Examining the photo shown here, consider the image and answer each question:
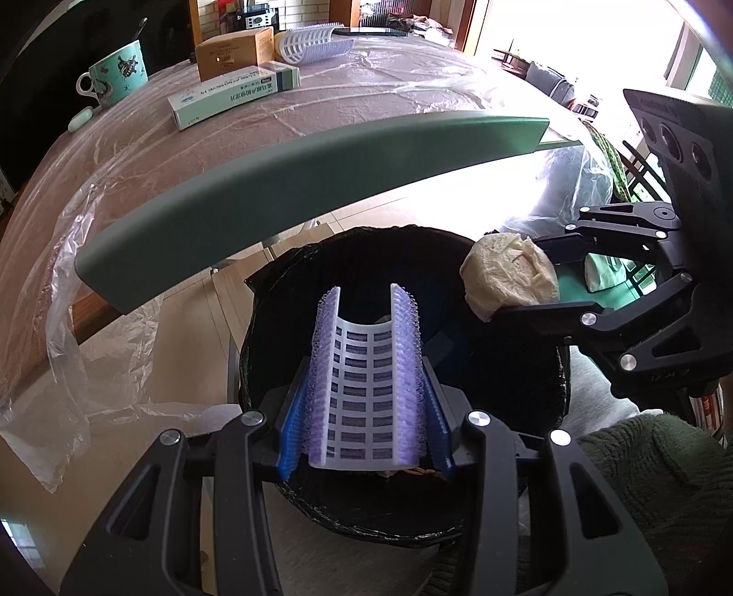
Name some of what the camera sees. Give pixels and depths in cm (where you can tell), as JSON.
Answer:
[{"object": "black-lined trash bin", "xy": [428, 508], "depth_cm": 15.8}, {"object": "teal mug", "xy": [114, 71]}, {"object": "brown box", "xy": [233, 50]}, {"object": "medicine box", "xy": [233, 93], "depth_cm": 13.5}]

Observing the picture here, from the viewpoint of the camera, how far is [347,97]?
0.507 ft

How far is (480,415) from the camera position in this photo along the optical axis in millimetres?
76

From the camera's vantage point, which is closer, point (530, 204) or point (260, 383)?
point (260, 383)

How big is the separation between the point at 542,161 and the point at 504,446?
47.3 cm

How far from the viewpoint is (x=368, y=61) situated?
0.211 metres

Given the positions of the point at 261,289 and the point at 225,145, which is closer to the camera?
the point at 225,145

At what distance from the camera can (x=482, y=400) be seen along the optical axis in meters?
0.260

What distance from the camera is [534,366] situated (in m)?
0.201

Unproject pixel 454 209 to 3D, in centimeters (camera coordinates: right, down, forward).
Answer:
(40.3, -39.6, 116.7)

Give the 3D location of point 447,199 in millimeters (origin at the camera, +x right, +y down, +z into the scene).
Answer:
(385, -456, 1201)

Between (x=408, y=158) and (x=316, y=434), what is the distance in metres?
0.121

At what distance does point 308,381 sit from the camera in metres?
0.097

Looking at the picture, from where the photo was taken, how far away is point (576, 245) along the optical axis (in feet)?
0.431

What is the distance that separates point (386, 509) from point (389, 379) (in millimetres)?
139

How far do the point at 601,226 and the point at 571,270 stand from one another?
1025mm

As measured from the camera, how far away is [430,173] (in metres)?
0.138

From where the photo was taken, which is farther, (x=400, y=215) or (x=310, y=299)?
(x=400, y=215)
